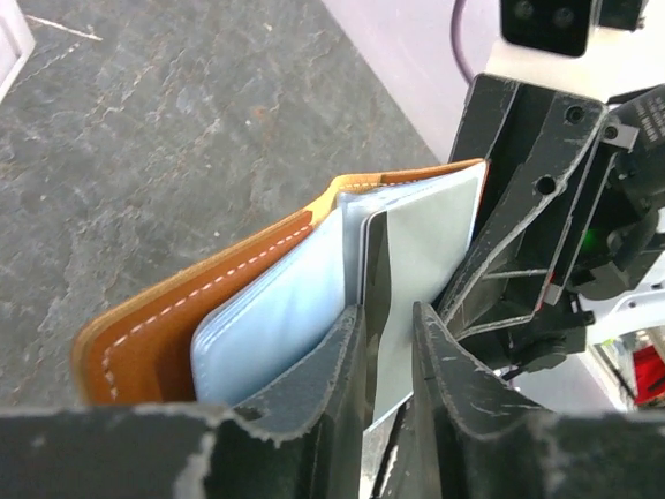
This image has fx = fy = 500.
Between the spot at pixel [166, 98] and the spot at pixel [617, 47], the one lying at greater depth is the spot at pixel [166, 98].
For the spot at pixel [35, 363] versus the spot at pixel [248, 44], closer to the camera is the spot at pixel [35, 363].
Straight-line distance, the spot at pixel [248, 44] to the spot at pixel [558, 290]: 0.39m.
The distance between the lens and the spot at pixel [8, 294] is 0.27m.
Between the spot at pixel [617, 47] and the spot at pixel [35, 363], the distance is 0.31m.
